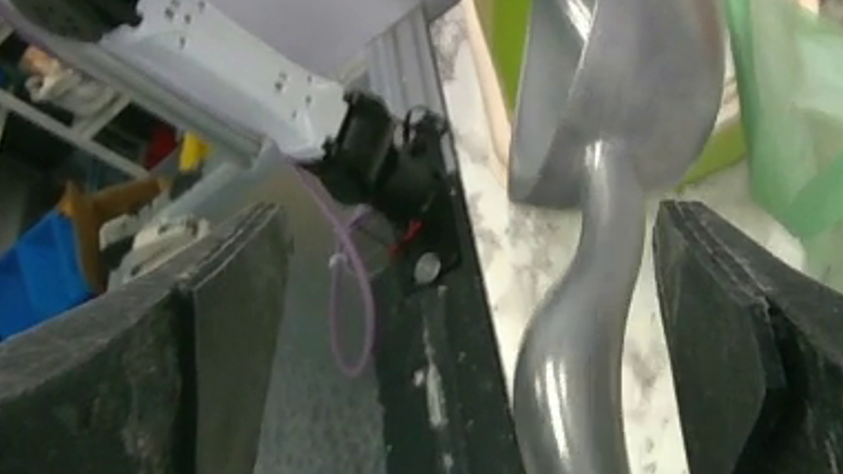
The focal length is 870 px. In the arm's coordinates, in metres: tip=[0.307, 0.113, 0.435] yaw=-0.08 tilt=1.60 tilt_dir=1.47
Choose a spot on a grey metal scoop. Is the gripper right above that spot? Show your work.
Grey metal scoop: pixel (625, 54)
Where the gripper would land: (562, 281)
Gap right in the image ≈ 0.019 m
Gap up in the image ≈ 0.051 m
Image right, in the arm's axes = (cos(yaw), sin(yaw)) = (cos(-0.08), sin(-0.08)) = (0.997, -0.080)
Image up, in the arm's axes = (-sin(yaw), cos(yaw)) = (0.080, 0.997)
Move = gap right * image right + gap up * image up = 0.019 * (0.997, -0.080) + 0.051 * (0.080, 0.997) = (0.023, 0.049) m
Goal = tip + move = (0.307, 0.113) + (0.023, 0.049) = (0.330, 0.162) m
Length of the move = sqrt(0.023^2 + 0.049^2) = 0.054 m
Lined up (within 0.02 m)? 0.054 >= 0.02, so no
